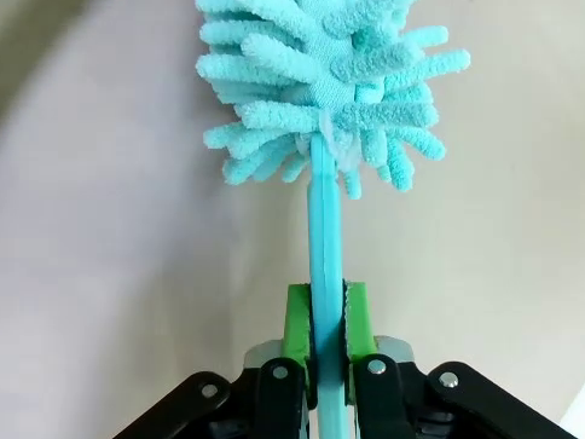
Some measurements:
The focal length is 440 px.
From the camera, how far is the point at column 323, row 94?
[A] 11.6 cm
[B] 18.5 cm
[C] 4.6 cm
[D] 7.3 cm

[A]

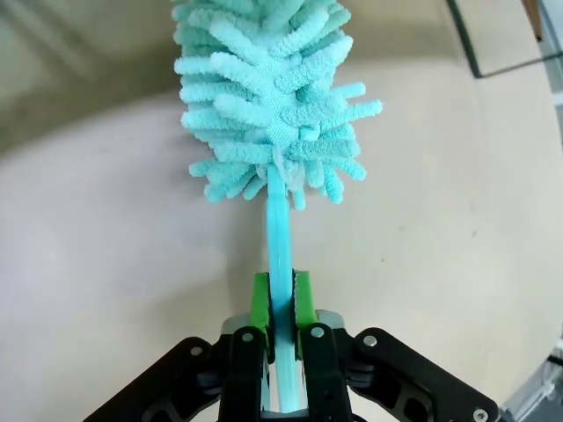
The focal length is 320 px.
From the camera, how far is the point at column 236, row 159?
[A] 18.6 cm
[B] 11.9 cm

[B]

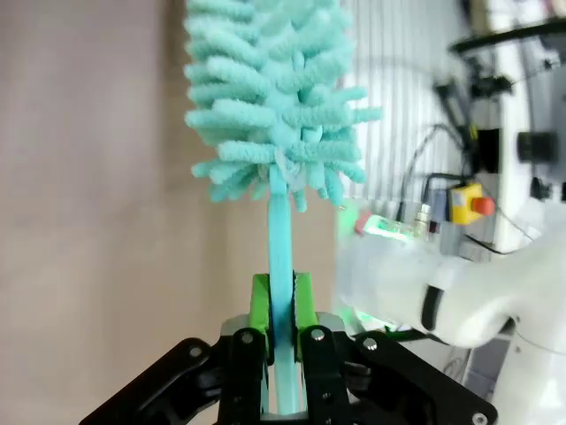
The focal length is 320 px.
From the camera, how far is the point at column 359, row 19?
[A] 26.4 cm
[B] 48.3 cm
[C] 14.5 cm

[B]

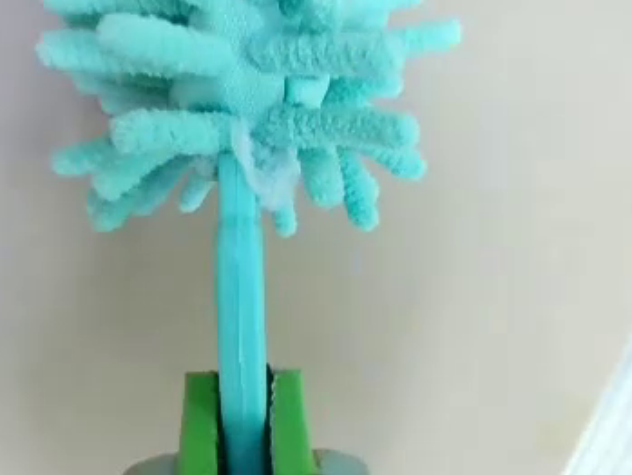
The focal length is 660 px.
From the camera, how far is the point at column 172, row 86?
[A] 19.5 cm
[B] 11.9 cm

[B]

